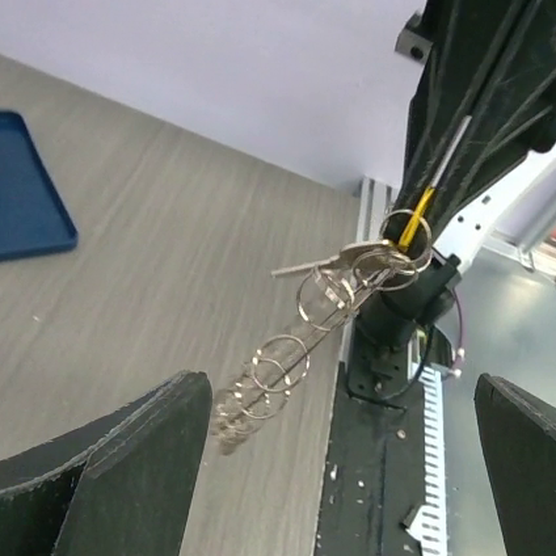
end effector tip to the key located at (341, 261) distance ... 45 millimetres.
